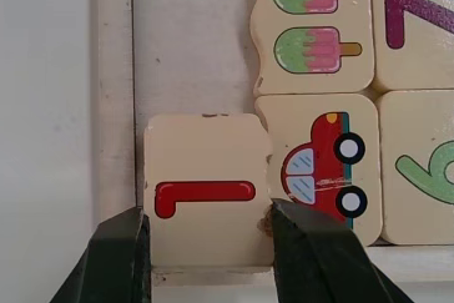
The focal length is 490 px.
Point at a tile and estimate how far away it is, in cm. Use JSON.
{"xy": [439, 136], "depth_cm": 11.1}
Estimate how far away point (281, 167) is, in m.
0.111
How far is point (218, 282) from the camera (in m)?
0.114
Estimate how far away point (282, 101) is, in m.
0.112
